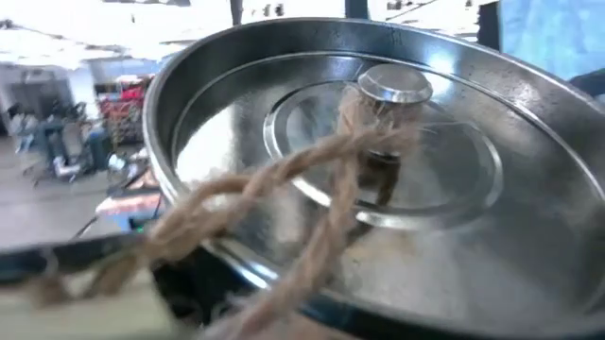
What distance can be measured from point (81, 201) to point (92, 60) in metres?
2.217

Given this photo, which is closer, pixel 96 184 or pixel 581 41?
pixel 581 41

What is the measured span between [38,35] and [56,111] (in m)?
1.040

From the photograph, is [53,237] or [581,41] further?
[53,237]

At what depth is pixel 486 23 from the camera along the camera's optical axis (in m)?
2.342

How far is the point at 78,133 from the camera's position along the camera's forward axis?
4622 millimetres

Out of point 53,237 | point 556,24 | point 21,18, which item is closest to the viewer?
point 556,24

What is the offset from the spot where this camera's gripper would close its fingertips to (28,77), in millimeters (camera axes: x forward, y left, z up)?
(4139, 3872, 1347)

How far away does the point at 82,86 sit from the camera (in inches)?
178.56

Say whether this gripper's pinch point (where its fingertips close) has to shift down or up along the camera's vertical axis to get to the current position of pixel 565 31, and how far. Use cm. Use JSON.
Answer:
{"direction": "up", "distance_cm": 87.3}

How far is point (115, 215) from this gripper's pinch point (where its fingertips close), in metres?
1.639

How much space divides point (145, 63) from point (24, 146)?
2.116 metres

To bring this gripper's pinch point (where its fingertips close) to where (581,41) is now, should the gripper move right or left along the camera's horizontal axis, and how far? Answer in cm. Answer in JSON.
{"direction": "right", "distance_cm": 159.7}

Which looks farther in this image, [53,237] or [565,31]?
[53,237]

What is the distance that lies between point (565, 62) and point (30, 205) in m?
5.376

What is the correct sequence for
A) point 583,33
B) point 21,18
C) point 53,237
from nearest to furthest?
point 583,33 < point 53,237 < point 21,18

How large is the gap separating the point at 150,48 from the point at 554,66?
16.273 feet

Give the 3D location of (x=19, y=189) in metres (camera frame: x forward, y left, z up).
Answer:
(4.256, 4.003, -0.236)

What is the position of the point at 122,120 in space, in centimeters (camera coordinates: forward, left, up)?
(482.5, 288.7, 82.9)

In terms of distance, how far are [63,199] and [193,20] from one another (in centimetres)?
298.0

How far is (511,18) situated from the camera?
85.81 inches

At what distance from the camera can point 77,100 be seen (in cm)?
453.2

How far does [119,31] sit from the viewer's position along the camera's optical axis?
4.501 metres

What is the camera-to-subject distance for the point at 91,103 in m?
4.622

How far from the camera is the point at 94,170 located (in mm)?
4727

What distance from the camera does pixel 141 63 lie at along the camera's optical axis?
4.757 metres

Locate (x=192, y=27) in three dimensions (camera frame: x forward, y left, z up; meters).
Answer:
(4.449, 1.638, 2.119)
